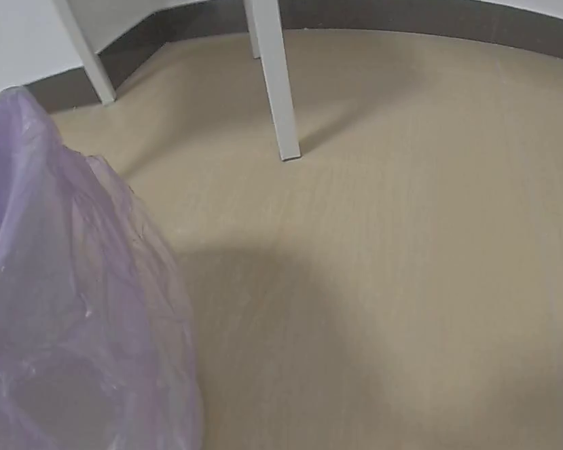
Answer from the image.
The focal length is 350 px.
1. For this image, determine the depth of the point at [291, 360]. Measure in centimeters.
Depth: 30.2 centimeters.
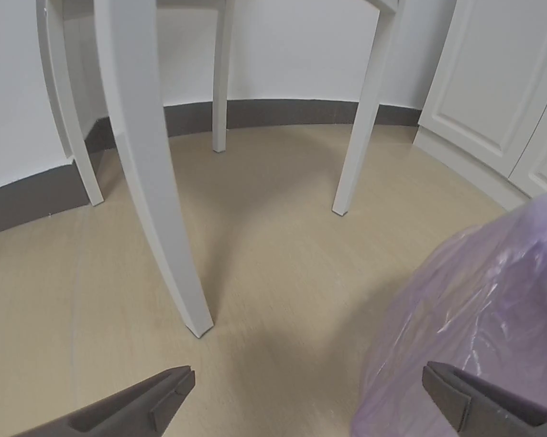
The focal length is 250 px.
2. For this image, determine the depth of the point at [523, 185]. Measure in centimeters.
Depth: 50.9 centimeters.
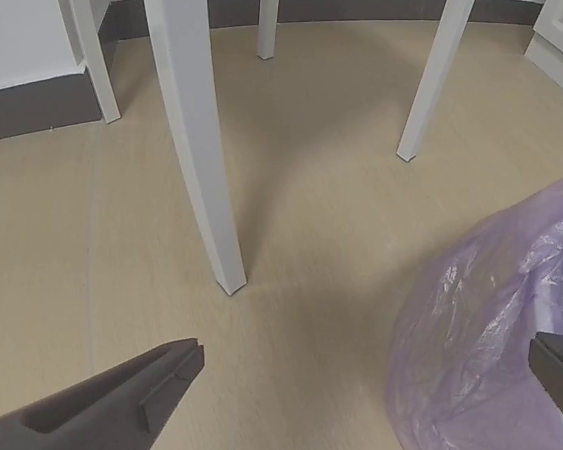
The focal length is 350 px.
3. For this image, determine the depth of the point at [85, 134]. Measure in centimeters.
Depth: 54.6 centimeters.
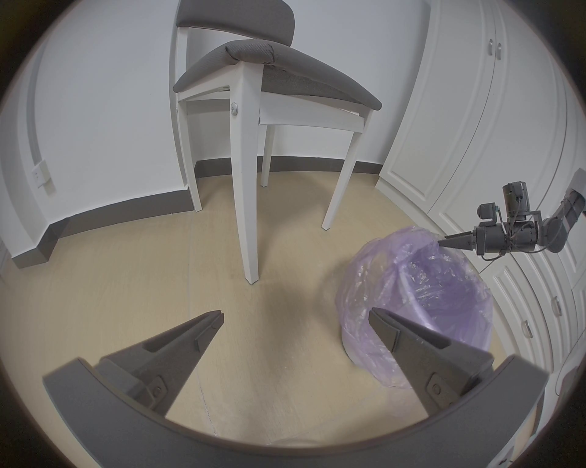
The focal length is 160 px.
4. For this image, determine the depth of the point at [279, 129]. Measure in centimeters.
Depth: 70.8 centimeters.
